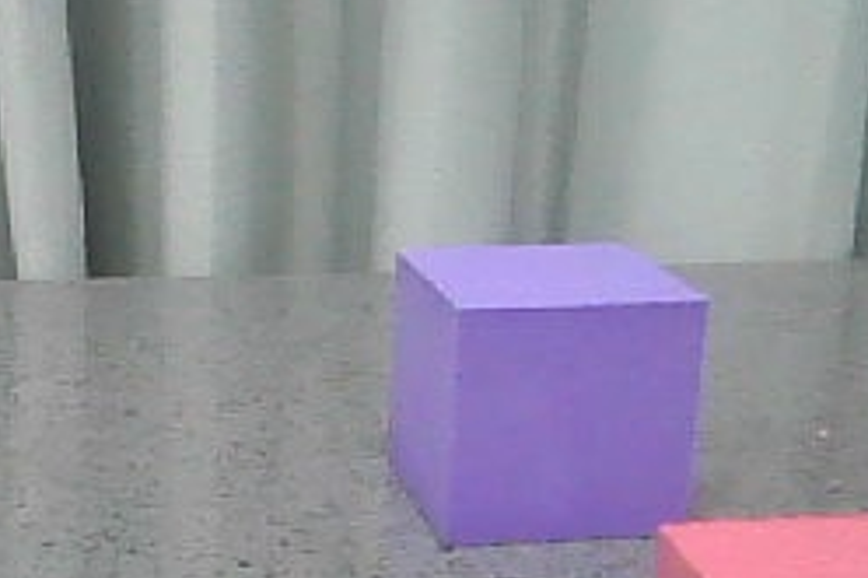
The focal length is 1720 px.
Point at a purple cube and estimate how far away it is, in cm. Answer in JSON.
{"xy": [544, 359], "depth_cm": 40.4}
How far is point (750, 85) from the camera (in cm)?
66.7
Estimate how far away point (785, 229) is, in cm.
68.8
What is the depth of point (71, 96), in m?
0.63
